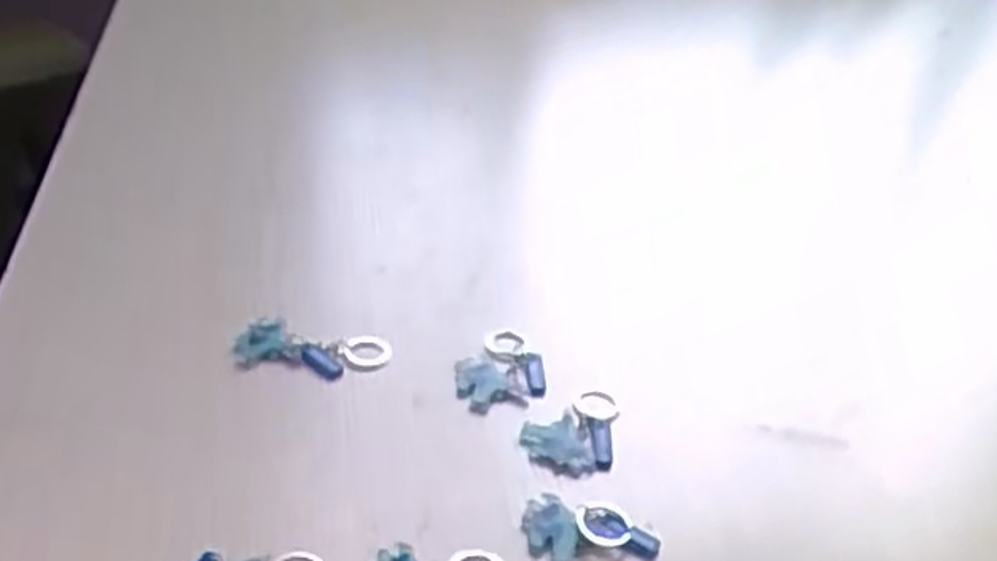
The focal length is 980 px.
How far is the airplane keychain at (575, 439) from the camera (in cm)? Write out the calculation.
Edge pixels: (518, 438), (612, 438)
Actual span ~ 4.9 cm
Span in the image = 612 - 518 = 94 px
Depth = focal length * actual span / span in the image = 980 * 4.9 / 94 = 51.1 cm
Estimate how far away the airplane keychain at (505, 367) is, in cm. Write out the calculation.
Edge pixels: (454, 372), (544, 372)
Actual span ~ 5.0 cm
Span in the image = 544 - 454 = 90 px
Depth = focal length * actual span / span in the image = 980 * 5.0 / 90 = 54.4 cm
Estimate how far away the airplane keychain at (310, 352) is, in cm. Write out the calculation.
Edge pixels: (235, 338), (390, 360)
Actual span ~ 8.7 cm
Span in the image = sqrt((390 - 235)**2 + (360 - 338)**2) = 157 px
Depth = focal length * actual span / span in the image = 980 * 8.7 / 157 = 54.3 cm
